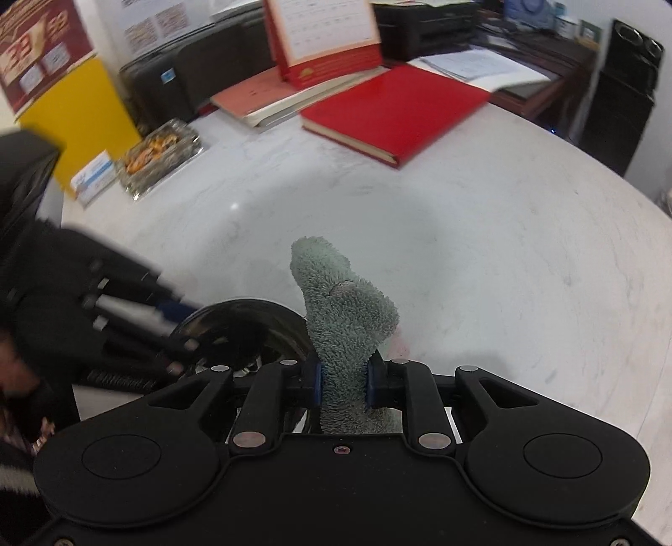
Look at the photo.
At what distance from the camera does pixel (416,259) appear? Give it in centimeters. 27.2 centimeters
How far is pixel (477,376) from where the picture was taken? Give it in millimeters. 85 millimeters
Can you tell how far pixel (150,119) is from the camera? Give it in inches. 18.1 inches
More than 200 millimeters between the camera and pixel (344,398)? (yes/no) No
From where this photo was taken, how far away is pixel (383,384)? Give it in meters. 0.095 meters
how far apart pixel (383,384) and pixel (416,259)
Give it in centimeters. 19.1 centimeters
